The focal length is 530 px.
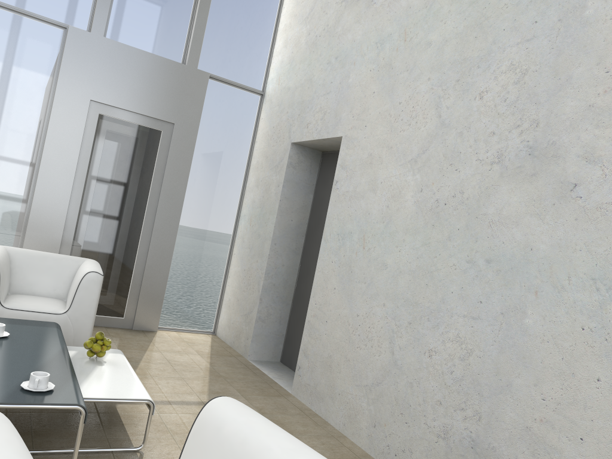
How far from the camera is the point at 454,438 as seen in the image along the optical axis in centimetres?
276

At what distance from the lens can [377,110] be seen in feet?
12.8

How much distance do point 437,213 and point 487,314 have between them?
71cm

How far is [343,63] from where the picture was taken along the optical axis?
445 centimetres

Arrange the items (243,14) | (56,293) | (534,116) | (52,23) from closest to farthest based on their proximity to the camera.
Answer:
(534,116) < (56,293) < (52,23) < (243,14)

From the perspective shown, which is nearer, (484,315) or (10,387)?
(10,387)

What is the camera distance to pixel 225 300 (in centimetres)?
575

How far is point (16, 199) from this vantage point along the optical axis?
4.79m

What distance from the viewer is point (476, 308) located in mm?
2788

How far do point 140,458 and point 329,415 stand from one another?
1478 mm

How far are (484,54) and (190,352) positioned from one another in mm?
3499

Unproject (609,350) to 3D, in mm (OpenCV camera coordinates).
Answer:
(1239, 493, 2161)

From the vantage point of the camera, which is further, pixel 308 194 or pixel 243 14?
pixel 243 14

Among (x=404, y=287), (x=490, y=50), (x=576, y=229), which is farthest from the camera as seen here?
(x=404, y=287)

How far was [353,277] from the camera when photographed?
378cm

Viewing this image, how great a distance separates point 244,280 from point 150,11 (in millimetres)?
2816

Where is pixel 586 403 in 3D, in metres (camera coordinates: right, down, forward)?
(1.17, 0.72, 2.20)

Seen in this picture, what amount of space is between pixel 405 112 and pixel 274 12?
2.93 metres

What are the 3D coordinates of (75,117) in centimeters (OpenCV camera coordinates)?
(-212, -103, 486)

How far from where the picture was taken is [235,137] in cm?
574

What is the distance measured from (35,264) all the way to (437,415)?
126 inches

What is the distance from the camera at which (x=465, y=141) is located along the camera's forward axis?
10.1ft

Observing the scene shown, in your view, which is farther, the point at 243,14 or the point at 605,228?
the point at 243,14
